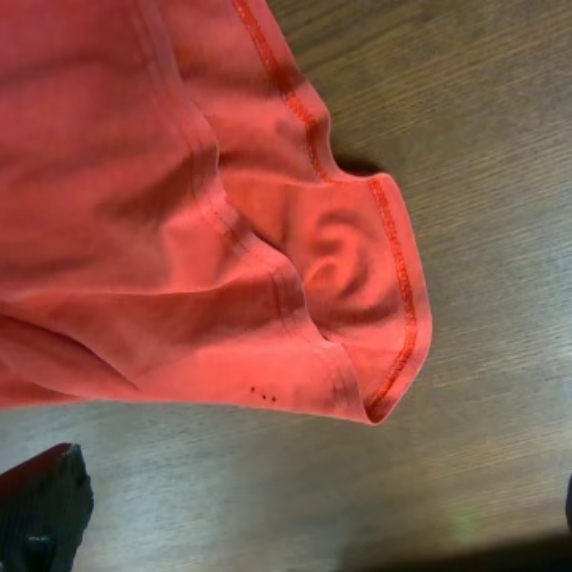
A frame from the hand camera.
In the gripper's forward direction, the gap from the tips to the whole T-shirt near (108, 239) measures 20 cm.
To bring the tool in line with the whole T-shirt near (108, 239), nudge it left.
